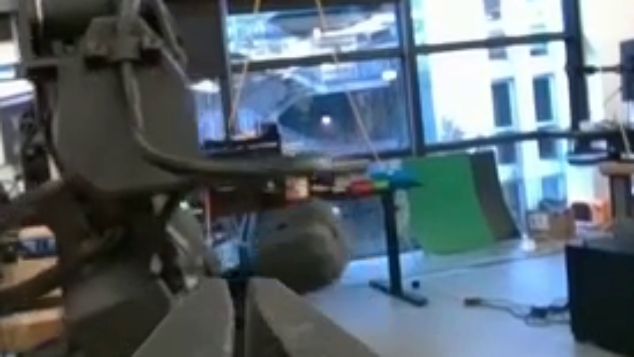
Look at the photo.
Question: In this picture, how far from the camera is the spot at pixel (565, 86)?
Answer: Approximately 557.4 centimeters

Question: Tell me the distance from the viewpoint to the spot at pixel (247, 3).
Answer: Approximately 493.7 centimeters

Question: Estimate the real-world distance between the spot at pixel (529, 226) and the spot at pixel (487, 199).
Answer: Approximately 40.6 centimeters

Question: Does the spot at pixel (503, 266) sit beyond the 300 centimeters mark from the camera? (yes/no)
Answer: Yes

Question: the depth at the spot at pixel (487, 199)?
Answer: Approximately 530.0 centimeters

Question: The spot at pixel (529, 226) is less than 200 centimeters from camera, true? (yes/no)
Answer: No

